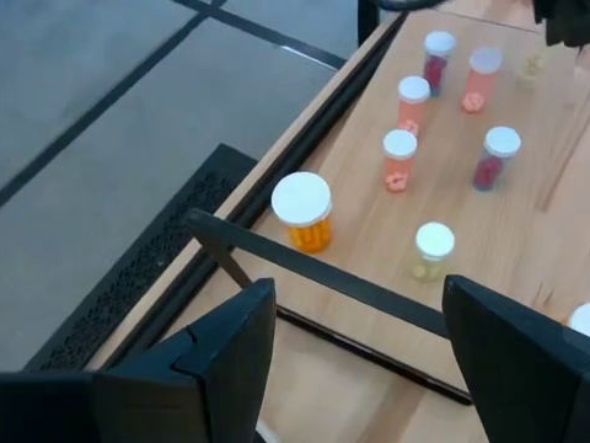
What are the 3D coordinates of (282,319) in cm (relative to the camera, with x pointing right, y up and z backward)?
(-1.1, -9.2, -37.5)

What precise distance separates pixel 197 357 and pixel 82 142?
75.08 inches

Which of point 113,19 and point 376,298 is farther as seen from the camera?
point 113,19

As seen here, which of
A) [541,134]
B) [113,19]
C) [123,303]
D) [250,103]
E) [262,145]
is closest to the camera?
[541,134]

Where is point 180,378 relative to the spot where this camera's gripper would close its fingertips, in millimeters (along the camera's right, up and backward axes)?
(-34, -2, 51)

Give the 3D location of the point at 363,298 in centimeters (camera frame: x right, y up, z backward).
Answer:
(3.4, -3.8, -19.3)

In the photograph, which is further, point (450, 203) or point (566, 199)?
point (566, 199)

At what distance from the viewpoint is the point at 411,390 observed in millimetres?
328

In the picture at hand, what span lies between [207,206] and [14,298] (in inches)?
42.33

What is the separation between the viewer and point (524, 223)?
1.102 ft

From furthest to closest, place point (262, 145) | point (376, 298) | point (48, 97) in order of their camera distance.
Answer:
point (48, 97)
point (262, 145)
point (376, 298)

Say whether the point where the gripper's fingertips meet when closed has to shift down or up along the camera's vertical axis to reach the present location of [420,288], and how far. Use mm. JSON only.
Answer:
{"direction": "down", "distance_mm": 36}

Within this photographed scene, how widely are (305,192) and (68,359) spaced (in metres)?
0.595

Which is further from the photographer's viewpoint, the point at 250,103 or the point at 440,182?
the point at 250,103

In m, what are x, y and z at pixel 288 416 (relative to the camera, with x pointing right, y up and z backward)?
(-0.005, -0.165, -0.336)

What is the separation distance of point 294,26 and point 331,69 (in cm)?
34.5

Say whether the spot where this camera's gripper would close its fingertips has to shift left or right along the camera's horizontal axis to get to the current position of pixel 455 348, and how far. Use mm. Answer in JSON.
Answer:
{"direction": "right", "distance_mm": 22}

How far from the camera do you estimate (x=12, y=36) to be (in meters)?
2.152

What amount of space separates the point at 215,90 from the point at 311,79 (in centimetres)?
41.5

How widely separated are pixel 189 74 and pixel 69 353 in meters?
1.431

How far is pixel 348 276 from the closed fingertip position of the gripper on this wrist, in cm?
9.0

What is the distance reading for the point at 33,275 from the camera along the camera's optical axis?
1464mm

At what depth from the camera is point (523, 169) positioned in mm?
360

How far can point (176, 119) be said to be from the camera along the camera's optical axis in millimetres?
1693

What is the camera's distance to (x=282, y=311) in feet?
1.207

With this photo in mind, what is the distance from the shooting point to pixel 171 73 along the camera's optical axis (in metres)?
1.838

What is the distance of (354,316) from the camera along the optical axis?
0.321 m
